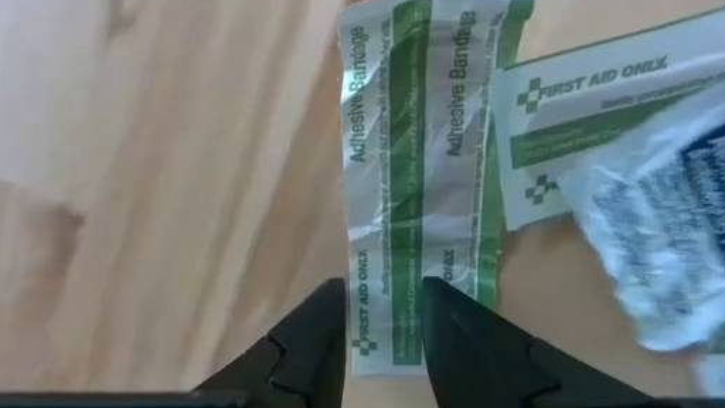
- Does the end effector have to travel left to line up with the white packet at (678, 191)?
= no
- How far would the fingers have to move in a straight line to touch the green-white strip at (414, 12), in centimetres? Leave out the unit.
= 6.4
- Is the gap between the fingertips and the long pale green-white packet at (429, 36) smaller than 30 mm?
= no
